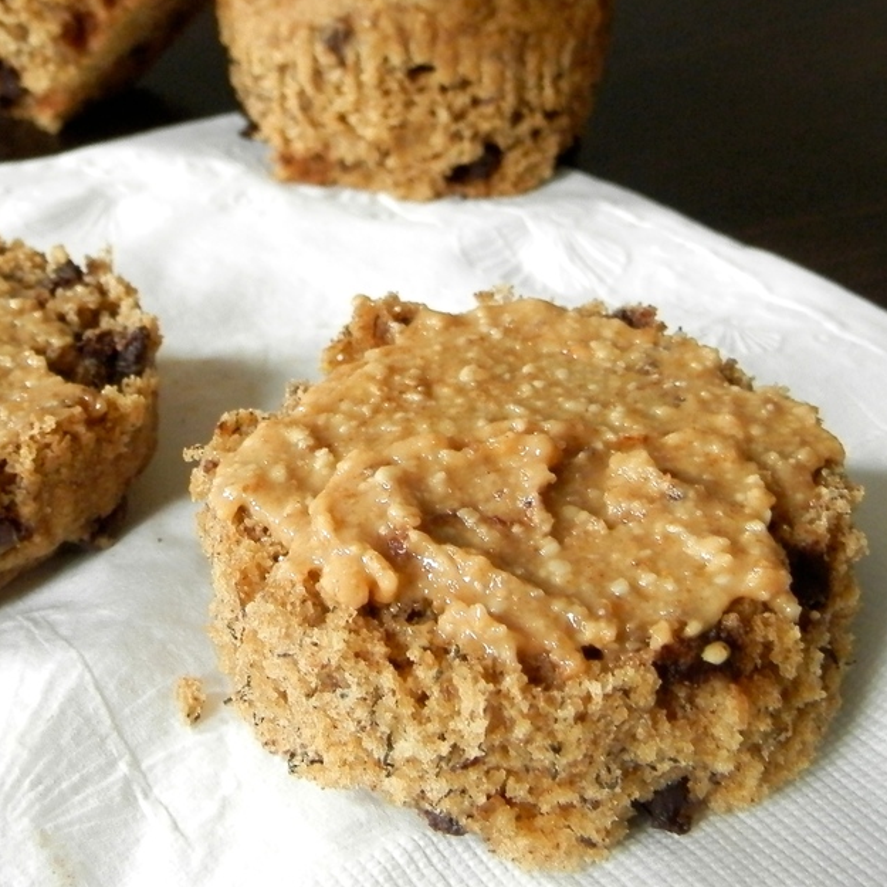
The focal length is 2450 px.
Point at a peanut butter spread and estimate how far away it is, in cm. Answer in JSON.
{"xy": [532, 480], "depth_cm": 25.2}
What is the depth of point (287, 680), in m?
0.25
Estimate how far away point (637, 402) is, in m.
0.27
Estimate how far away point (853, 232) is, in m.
0.36
